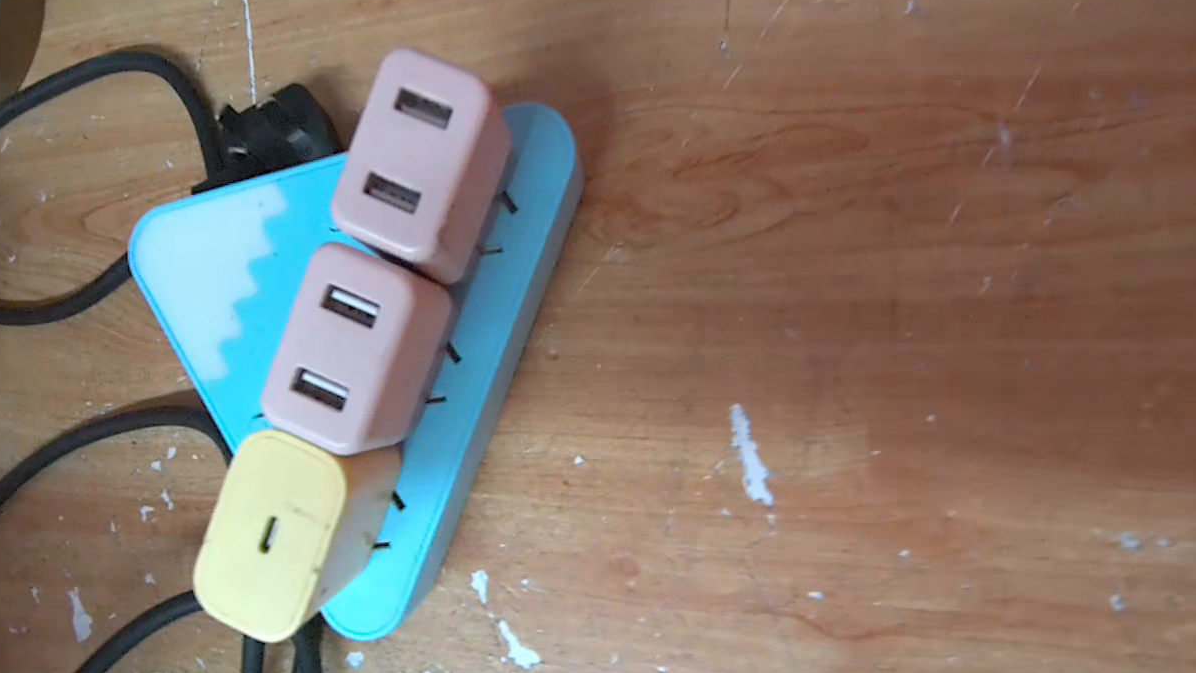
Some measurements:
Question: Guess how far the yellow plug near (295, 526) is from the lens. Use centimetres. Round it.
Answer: 15

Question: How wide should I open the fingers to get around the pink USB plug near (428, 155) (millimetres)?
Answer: 33

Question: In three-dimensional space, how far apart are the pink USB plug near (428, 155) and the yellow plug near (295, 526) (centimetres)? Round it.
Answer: 8

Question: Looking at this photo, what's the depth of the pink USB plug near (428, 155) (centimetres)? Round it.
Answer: 14

